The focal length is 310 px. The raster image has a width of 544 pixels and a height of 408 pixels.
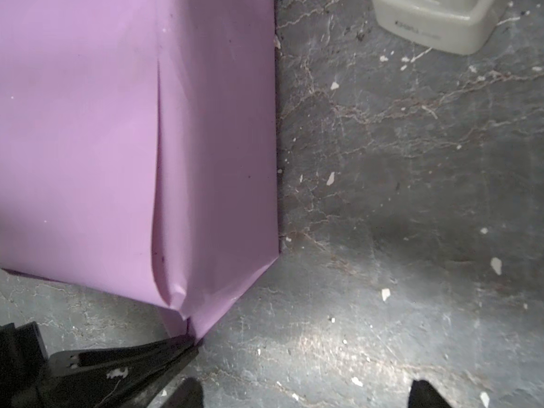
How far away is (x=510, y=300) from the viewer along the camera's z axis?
0.12 m

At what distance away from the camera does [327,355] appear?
0.17m

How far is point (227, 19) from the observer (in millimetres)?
138

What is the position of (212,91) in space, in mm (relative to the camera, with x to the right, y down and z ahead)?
(-22, -41, 128)

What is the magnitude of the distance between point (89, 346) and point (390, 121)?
0.956 feet

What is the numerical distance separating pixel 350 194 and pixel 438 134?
1.92 inches

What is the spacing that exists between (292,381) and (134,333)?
0.14 m

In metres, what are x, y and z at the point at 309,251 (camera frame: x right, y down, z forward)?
(0.021, 0.025, 0.171)

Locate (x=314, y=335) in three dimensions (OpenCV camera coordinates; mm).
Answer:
(24, 69, 170)

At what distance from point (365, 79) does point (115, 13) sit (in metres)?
0.11

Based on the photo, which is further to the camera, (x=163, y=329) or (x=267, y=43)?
(x=163, y=329)

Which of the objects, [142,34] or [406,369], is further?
[406,369]

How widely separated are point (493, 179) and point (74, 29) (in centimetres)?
18.2

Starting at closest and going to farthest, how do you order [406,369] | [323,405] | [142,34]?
[142,34], [406,369], [323,405]

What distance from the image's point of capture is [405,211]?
14.4cm

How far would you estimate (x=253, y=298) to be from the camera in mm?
192

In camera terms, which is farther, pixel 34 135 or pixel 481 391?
pixel 34 135

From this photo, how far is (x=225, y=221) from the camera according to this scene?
13.4 cm

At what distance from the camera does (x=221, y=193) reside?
13.1 cm

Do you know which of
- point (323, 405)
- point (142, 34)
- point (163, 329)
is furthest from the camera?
point (163, 329)

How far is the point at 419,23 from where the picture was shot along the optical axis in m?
0.12

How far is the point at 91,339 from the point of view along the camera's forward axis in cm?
28.0

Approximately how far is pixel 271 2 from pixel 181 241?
0.13m
